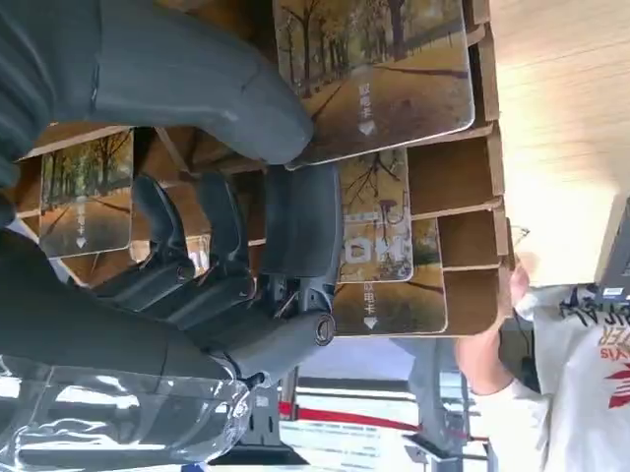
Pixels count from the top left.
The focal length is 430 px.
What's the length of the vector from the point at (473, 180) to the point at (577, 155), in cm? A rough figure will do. Somewhere around 18 centimetres.
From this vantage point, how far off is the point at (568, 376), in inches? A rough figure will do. 27 inches or so.
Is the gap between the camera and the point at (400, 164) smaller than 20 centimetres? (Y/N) Y
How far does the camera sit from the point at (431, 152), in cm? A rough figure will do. It's about 15 centimetres away.
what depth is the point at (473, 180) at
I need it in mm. The depth is 141 millimetres.
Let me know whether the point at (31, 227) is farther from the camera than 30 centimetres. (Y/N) N
